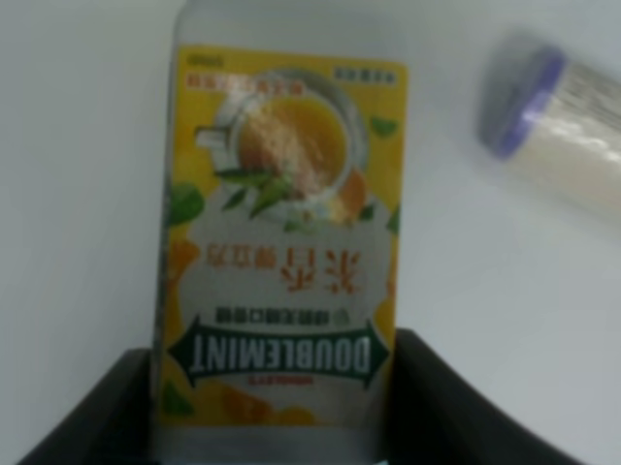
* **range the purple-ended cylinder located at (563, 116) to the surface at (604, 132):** 2.2 cm
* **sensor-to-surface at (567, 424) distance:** 32.7 cm
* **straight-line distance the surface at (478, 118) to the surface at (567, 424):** 17.6 cm
